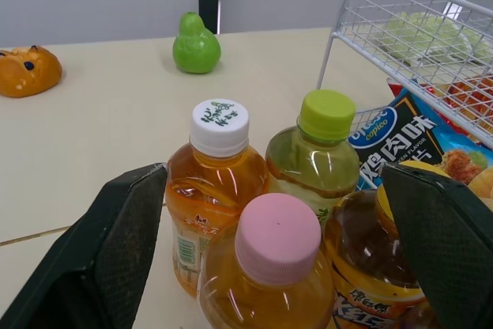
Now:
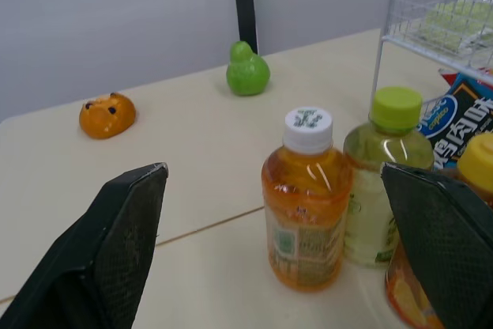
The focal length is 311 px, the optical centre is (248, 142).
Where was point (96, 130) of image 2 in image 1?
[6, 86]
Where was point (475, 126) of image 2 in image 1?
[409, 143]
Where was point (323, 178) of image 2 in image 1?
[233, 185]
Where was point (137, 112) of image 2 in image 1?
[64, 72]
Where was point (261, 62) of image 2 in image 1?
[213, 39]
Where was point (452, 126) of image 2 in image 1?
[388, 140]
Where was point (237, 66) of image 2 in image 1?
[185, 40]
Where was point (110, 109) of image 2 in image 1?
[26, 64]
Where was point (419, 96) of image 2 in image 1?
[352, 106]
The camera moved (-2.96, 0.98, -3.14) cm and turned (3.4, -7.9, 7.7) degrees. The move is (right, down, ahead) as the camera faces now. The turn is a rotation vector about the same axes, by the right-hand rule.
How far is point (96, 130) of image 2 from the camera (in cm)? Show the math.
Match in image 1: (6, 86)
Lens distortion: too large to triangulate
Depth by eye ≈ 46.1 cm
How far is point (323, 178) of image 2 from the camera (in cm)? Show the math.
Match in image 1: (233, 185)
Lens distortion: small
Corrected for the turn = (233, 185) rotated by (-3.4, 7.9, -7.7) degrees = (283, 203)
Disparity in x = 283 - 323 = -40 px
Pixels from centre = 283 - 248 = 35 px
Depth = (focal length × move right - pixels from centre × move ahead) / disparity = (311 × (-2.96) - 35 × (-3.14)) / (-40) = (-920.56 - (-109.9)) / (-40) = -810.66 / (-40) = 20.3 cm
